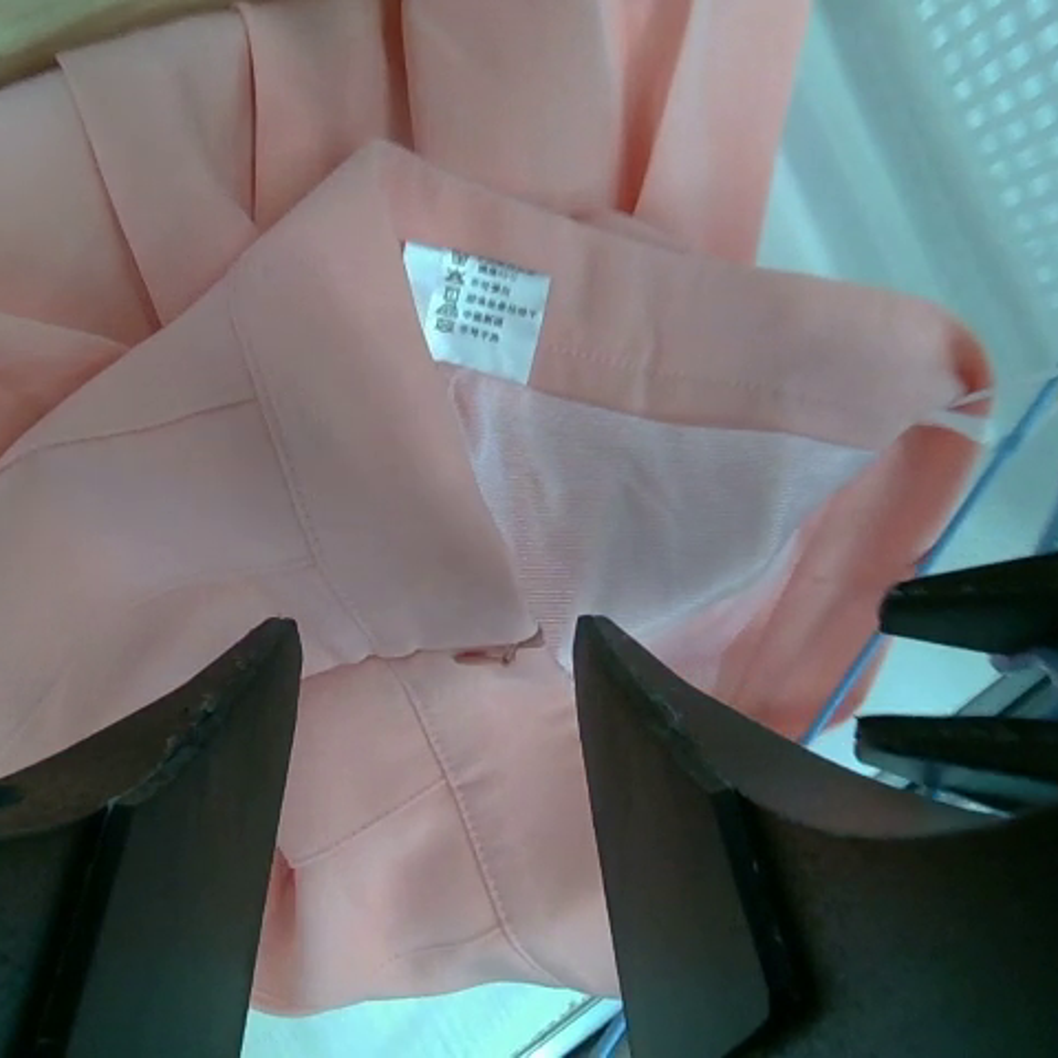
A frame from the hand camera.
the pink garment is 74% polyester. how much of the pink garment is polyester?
the pink garment is 74% polyester.

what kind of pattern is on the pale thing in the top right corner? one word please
grid

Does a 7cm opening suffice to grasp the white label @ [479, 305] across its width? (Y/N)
Y.

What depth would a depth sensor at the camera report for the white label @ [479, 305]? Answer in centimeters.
Around 21.0cm.

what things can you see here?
there's a pink garment with a printed tag, dark gripper fingers, a blue cord, a pale surface and something with a wood-like look in the top left corner.

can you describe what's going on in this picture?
a pink garment is laid out in loose folds, with part of it folded over so a care tag and some pale lining show. dark gripper fingers reach in from the bottom and the right side. behind the fabric there's a pale surface, a blue cord and a bit of something with a grid texture in the top right corner.

